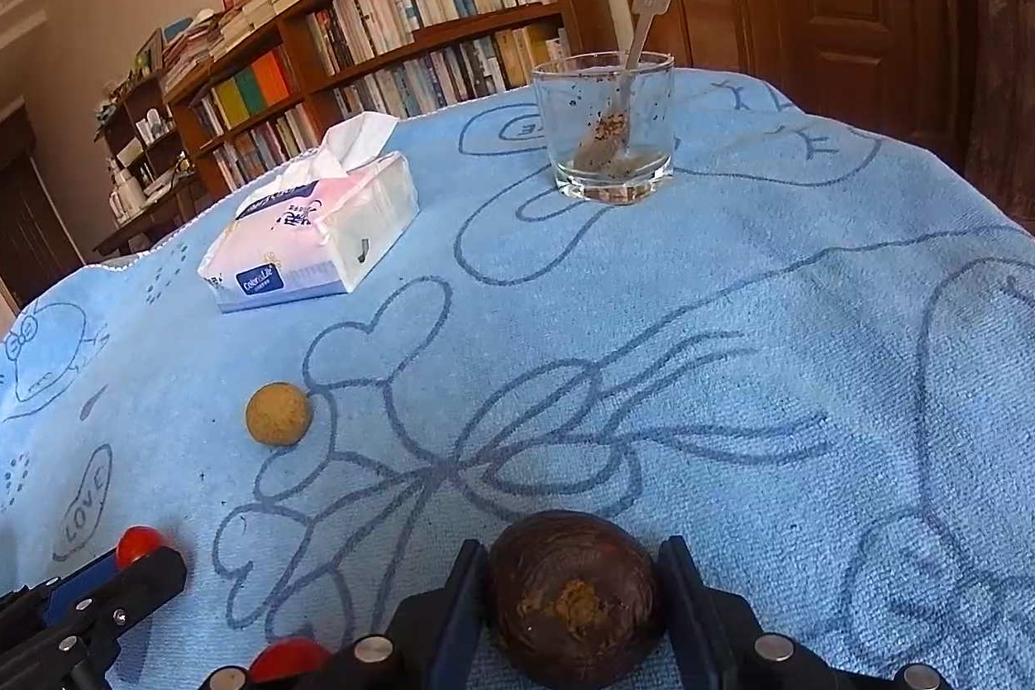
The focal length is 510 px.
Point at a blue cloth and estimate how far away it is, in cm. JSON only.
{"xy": [814, 363], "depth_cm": 15.4}
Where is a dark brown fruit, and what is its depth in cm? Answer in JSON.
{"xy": [570, 601], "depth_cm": 10.0}
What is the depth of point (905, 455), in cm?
12.2
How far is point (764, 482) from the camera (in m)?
0.132
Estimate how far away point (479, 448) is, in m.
0.161
